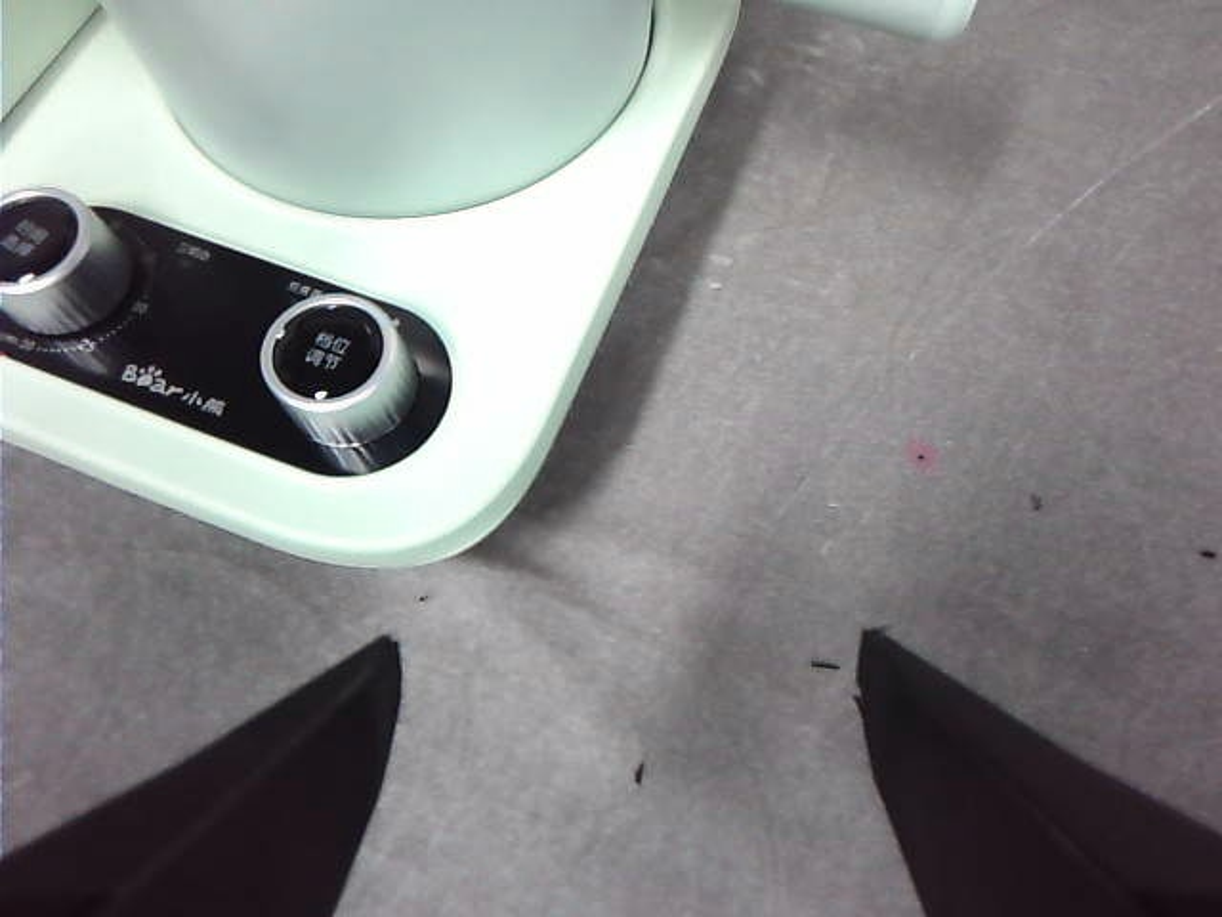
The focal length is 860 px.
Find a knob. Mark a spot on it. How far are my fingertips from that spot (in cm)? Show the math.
Where the fingertips would meet: at (633, 662), depth: about 12.3 cm
Knob: at (65, 268), depth: about 21.5 cm
Forward = object depth - fingertip depth = 21.5 - 12.3 = 9.2 cm
Right of the fingertips: about -14.0 cm
Down from the fingertips: about -7.6 cm
Total distance = sqrt(forward^2 + right^2 + down^2) = sqrt(9.2^2 + (-14.0)^2 + (-7.6)^2) = 18.4 cm
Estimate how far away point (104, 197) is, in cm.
24.8
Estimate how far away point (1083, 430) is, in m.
0.284
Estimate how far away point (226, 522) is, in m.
0.215
